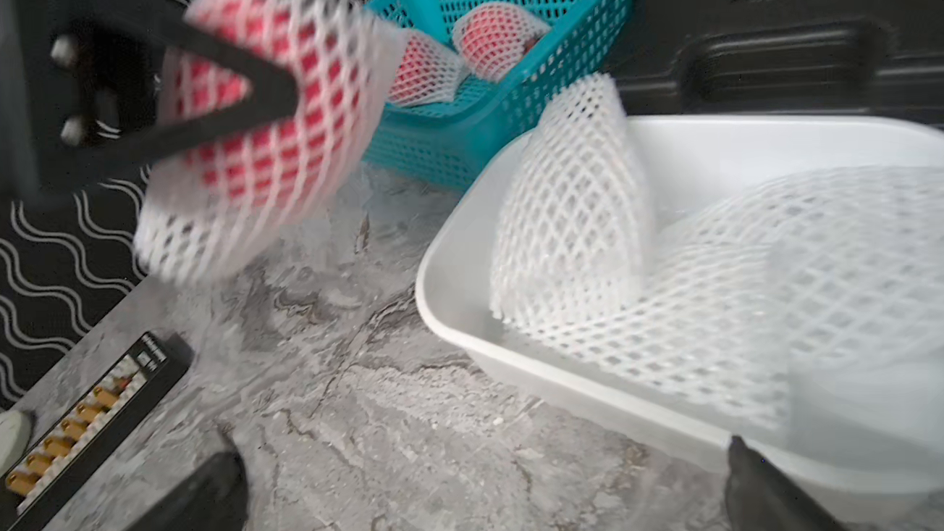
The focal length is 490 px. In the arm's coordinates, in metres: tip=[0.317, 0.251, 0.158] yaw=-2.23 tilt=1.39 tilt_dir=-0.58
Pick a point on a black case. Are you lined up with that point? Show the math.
Black case: at (885, 18)
Where the gripper would land if lowered vertically: below the picture
Error right in the picture ≈ 0.204 m
Error up in the picture ≈ 0.228 m
Picture right, in the arm's axes = (cos(yaw), sin(yaw)) = (cos(-2.23), sin(-2.23)) = (-0.612, -0.790)
Picture up, in the arm's axes = (-sin(yaw), cos(yaw)) = (0.790, -0.612)
Move = error right × picture right + error up × picture up = 0.204 × (-0.612, -0.790) + 0.228 × (0.790, -0.612) = (0.055, -0.301) m
Target = tip + move = (0.317, 0.251) + (0.055, -0.301) = (0.372, -0.050) m
Length of the move = √(0.055² + (-0.301)²) = 0.306 m
Lined up (within 0.02 m)? 0.306 ≥ 0.02, so no
